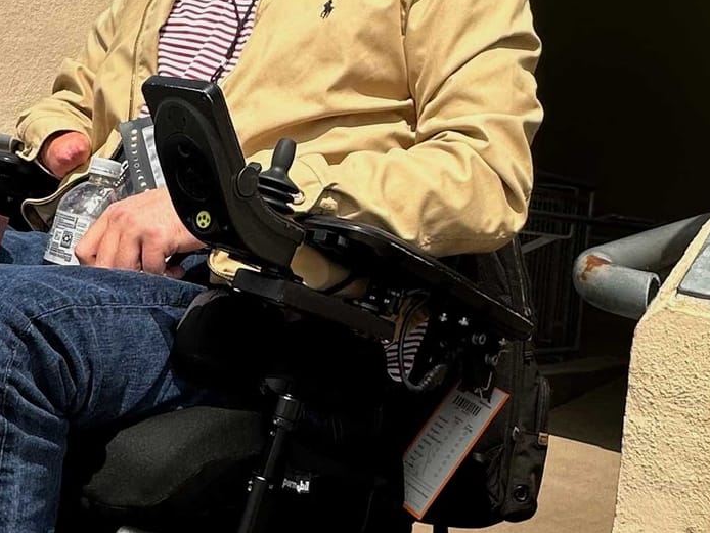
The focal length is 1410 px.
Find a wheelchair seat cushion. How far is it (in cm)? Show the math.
Pixel: (176, 461)
Edges: (80, 496), (268, 426)
Apparent span = sqrt((268 - 80)**2 + (496 - 426)**2) = 201 px
Real span ~ 19.4 cm
Depth = focal length * real span / apparent span = 1410 * 19.4 / 201 = 136.1 cm
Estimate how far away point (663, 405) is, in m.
1.245
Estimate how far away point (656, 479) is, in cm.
125.8
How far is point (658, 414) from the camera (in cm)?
125.0
